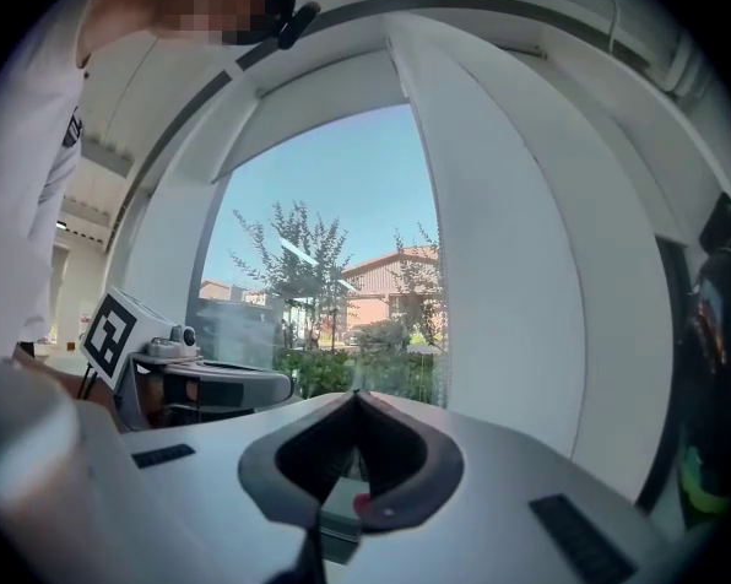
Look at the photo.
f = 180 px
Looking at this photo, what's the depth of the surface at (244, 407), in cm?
approximately 11.9 cm
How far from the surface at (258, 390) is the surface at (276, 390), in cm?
approximately 1.5 cm
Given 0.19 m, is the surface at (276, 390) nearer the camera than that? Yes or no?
yes
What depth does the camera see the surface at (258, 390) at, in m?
approximately 0.128 m
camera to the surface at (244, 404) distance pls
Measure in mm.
approximately 120 mm
